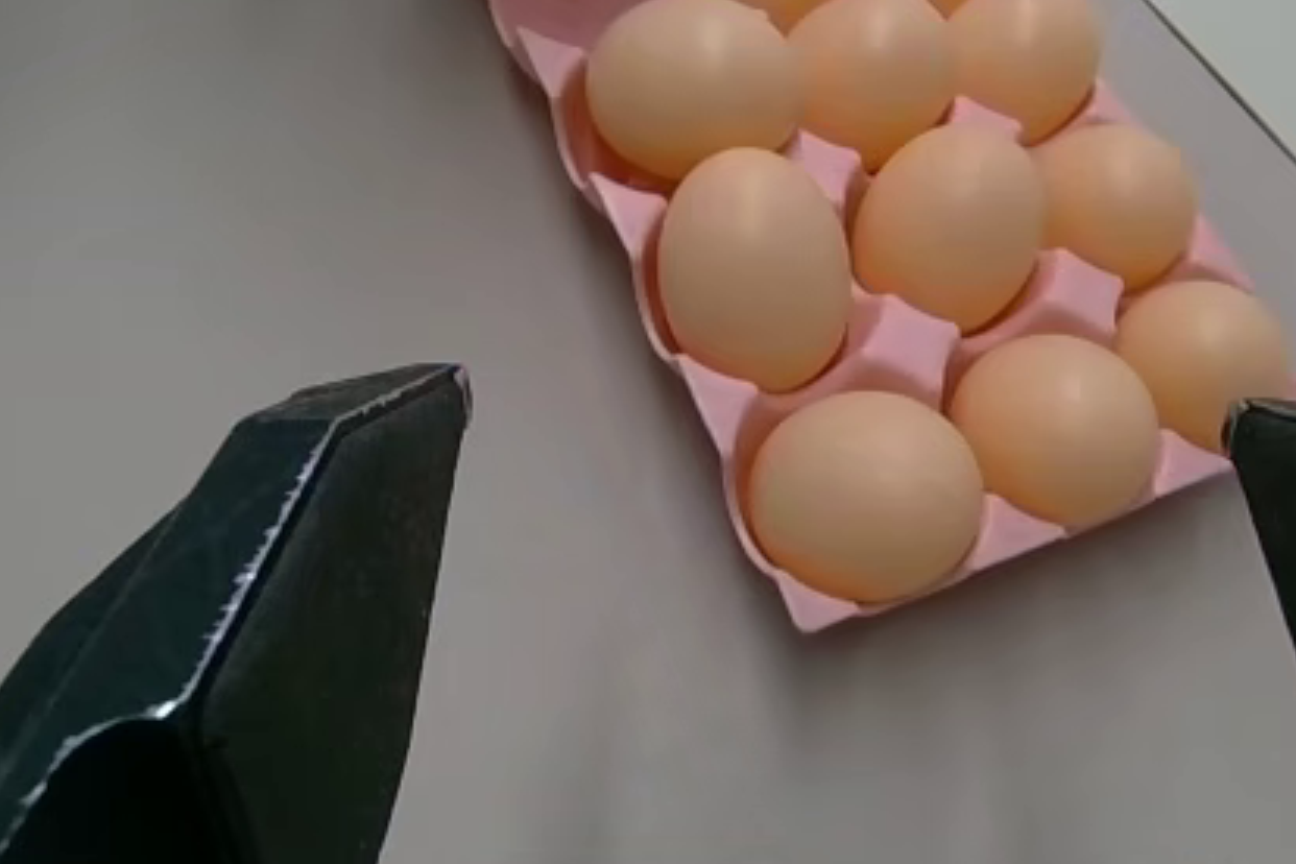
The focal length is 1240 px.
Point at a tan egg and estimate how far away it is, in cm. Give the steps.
Location: (693, 73)
Edge pixels: (589, 112), (792, 50)
Size in the image = sqrt((792 - 589)**2 + (112 - 50)**2) = 212 px
Actual size ~ 4.7 cm
Depth = focal length * actual size / size in the image = 1240 * 4.7 / 212 = 27.5 cm
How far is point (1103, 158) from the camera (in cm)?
27.7
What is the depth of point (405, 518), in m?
0.086
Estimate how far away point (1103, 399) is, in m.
0.237
